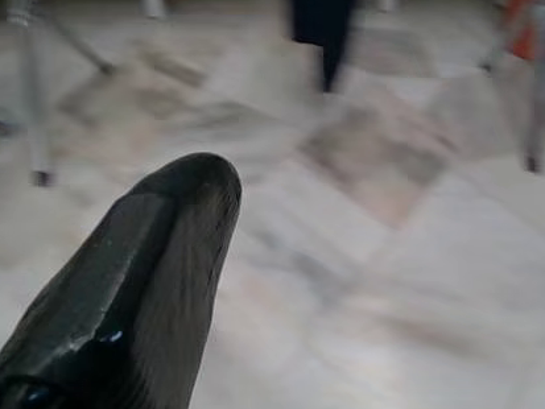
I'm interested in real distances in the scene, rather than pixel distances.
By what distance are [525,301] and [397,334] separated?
22.9 cm

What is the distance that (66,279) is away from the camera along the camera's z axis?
2.60 inches

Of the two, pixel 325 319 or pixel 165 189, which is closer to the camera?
pixel 165 189

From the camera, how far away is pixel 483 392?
801 millimetres

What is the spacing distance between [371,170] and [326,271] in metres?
0.266

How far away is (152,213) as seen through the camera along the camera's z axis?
2.85 inches

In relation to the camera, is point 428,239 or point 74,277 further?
point 428,239

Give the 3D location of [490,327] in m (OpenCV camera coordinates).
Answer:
(0.356, 0.202, 0.856)

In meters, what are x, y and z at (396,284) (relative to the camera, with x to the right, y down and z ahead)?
(0.216, 0.138, 0.920)

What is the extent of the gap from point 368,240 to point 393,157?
23.5cm

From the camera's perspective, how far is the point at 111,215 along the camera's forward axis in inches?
2.99

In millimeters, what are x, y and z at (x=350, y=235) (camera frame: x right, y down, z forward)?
(146, 58, 995)

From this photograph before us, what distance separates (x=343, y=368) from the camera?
0.844m

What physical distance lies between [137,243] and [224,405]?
82.5cm

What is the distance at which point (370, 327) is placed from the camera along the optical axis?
0.876m

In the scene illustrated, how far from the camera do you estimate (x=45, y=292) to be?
6.7 centimetres

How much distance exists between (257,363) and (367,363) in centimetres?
17.2

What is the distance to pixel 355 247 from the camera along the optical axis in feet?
3.202

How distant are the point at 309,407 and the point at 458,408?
0.223 metres

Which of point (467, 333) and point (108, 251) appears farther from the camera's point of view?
point (467, 333)

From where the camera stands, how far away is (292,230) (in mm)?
1013
